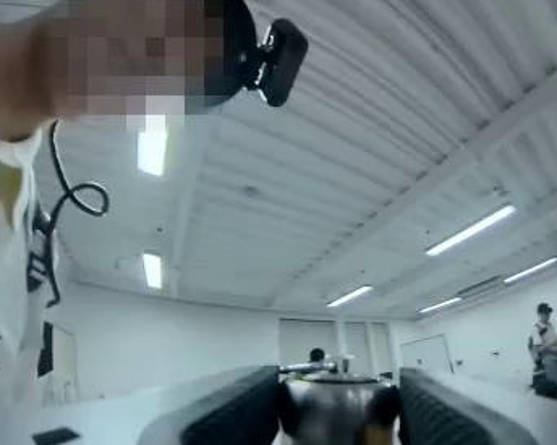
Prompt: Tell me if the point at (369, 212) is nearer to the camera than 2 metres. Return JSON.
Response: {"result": false}

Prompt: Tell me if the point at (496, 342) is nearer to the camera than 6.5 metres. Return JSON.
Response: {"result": true}

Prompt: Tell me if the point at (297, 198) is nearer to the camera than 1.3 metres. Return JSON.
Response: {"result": false}

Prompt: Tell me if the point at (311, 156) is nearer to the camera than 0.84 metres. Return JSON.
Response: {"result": false}

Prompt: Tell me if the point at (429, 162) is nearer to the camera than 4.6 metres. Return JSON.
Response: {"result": true}

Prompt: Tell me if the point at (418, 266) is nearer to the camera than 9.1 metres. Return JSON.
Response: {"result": true}

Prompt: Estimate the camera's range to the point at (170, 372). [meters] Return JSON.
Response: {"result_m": 3.81}

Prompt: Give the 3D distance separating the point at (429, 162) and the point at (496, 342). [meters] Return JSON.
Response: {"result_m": 4.77}

